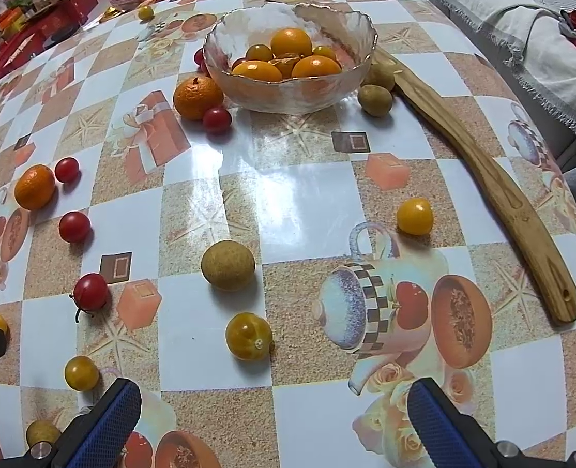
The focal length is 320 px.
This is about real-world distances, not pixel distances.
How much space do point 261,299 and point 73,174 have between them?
186 millimetres

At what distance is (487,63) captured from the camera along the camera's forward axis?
9.71 inches

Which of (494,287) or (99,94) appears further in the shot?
(99,94)

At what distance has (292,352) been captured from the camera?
0.508ft

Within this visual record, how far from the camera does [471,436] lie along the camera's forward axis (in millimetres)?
62

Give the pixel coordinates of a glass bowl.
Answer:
(224, 34)

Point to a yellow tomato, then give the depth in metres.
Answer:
[248,335], 0.143 metres

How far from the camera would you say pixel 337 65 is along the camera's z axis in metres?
0.205

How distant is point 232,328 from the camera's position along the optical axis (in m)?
0.146

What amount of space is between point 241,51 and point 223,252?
18.8 cm

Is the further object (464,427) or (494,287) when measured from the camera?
(494,287)

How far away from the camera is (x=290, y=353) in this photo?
15.5cm

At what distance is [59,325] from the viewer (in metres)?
0.168

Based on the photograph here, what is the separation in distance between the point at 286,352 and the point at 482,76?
0.297 meters

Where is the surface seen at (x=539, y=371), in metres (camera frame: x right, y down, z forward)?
(0.158, 0.074, 0.137)

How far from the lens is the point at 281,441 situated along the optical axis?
135 millimetres

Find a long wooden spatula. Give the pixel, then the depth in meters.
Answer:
(488, 181), 0.181 meters

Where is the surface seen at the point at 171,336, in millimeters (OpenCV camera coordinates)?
(-65, 56, 161)

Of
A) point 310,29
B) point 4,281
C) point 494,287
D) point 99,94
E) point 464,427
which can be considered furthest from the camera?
point 99,94

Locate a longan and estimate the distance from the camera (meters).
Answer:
[227, 267], 0.156 meters

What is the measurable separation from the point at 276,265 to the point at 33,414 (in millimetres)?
202
